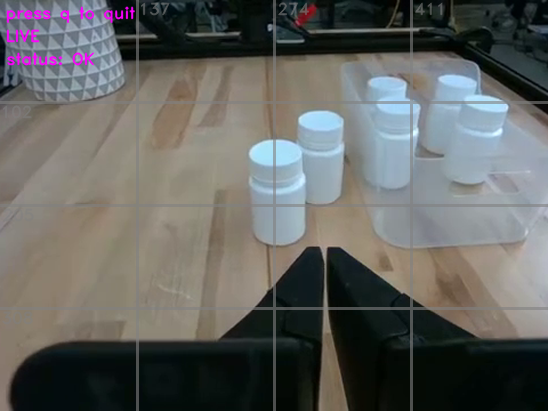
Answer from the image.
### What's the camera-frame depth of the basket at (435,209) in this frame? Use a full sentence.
The z-distance from the camera to the basket at (435,209) is 9.6 in.

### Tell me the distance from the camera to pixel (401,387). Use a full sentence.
Pixel (401,387) lies at roughly 2.0 in from the camera.

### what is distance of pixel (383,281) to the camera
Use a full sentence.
Pixel (383,281) appears at a camera distance of 3.2 in.

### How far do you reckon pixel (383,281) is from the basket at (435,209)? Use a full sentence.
In the real scene, pixel (383,281) and the basket at (435,209) are separated by 7.3 in, point to point.

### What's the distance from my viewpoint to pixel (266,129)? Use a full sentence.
From the lens, pixel (266,129) is about 17.4 in away.

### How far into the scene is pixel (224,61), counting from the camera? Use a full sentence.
The camera is separated from pixel (224,61) by 26.7 in.

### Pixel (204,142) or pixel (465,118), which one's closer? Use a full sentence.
Between pixel (465,118) and pixel (204,142), the one more in the foreground is pixel (465,118).

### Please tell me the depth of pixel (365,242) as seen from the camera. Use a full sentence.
The range from the camera to pixel (365,242) is 11.0 in.

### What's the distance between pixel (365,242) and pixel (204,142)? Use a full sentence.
Taking depth into account, pixel (365,242) and pixel (204,142) are 8.9 in apart.

